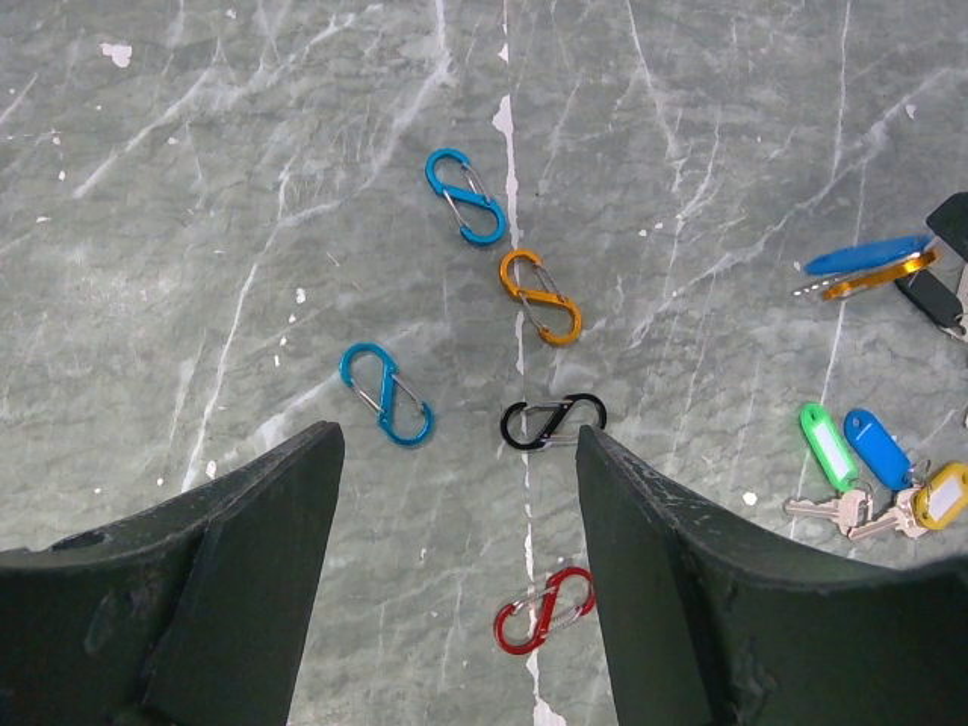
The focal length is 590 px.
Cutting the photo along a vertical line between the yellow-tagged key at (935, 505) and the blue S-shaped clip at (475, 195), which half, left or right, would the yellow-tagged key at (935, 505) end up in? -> right
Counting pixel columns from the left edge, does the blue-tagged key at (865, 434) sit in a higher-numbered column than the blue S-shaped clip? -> yes
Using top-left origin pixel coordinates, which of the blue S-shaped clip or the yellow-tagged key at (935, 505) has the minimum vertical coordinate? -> the blue S-shaped clip
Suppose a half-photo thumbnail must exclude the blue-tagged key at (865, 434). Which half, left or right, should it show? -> left
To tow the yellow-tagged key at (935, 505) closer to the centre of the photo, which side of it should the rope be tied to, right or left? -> left
